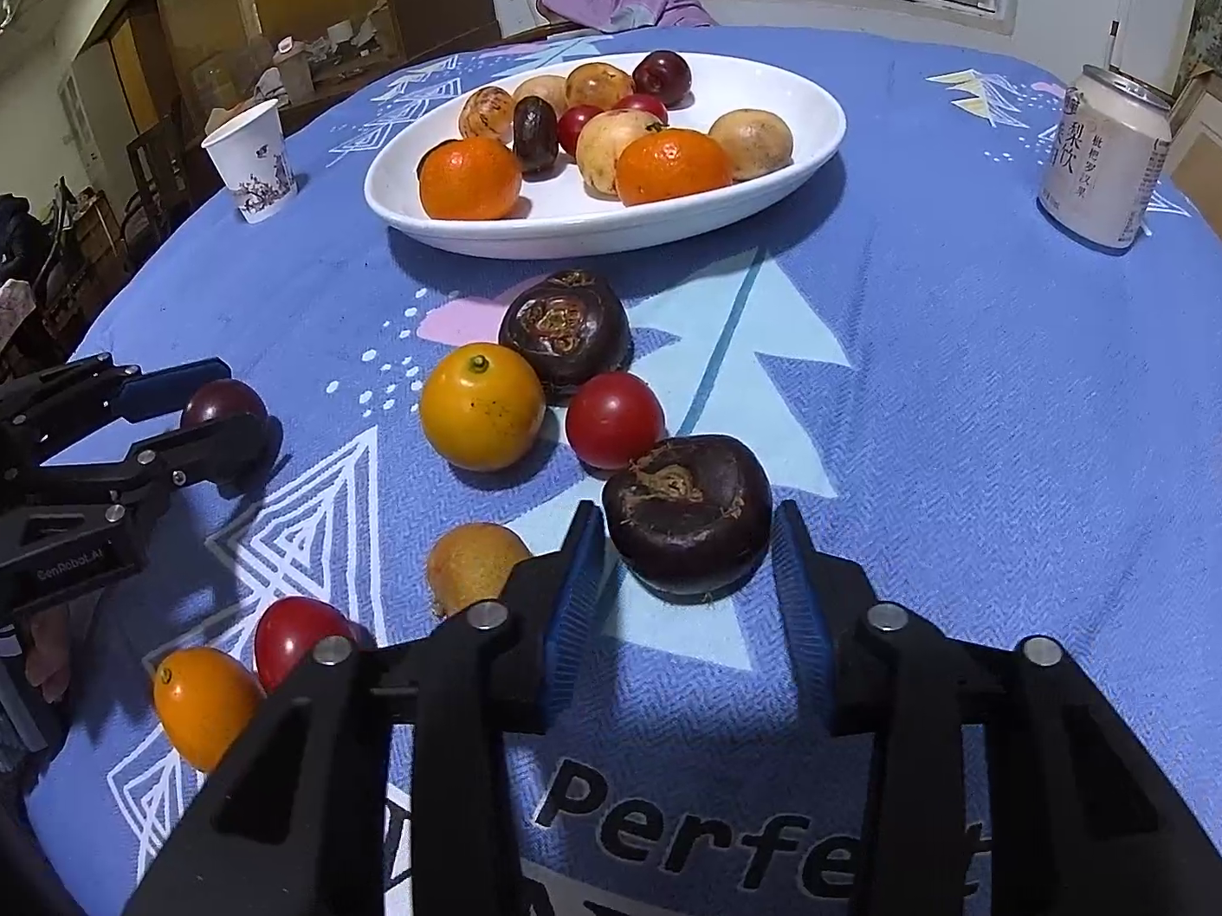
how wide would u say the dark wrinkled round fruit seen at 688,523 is 3.9 centimetres
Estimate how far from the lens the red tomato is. 9.0 centimetres
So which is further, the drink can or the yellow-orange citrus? The drink can
